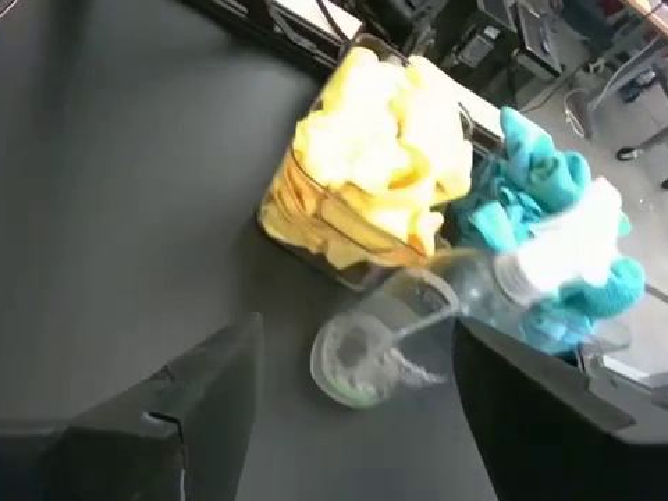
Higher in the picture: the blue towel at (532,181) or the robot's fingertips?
In the picture, the blue towel at (532,181) appears higher than the robot's fingertips.
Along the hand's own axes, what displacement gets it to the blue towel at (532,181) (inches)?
It's 8.6 in right, 1.7 in down and 15.2 in forward in the gripper's frame.
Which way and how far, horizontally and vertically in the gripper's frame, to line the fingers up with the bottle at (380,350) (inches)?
The sideways and vertical offset from the gripper's axis to the bottle at (380,350) is 1.3 in right and 5.0 in down.
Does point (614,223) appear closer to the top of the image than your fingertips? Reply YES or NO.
YES.
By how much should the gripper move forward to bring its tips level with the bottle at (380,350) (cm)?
19.1 cm along the approach axis.
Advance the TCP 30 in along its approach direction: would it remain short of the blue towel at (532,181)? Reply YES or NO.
NO
